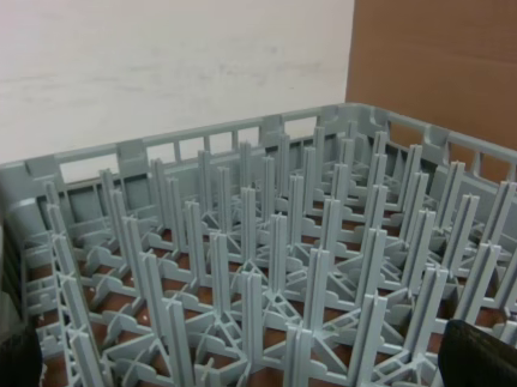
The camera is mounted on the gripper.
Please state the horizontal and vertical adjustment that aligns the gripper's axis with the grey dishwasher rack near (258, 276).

The alignment correction needed for the grey dishwasher rack near (258, 276) in the tool frame is 0.9 centimetres right and 6.6 centimetres down.

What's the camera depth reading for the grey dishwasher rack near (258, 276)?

The grey dishwasher rack near (258, 276) sits about 24.5 centimetres away.

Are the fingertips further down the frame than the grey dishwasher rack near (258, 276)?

Yes.

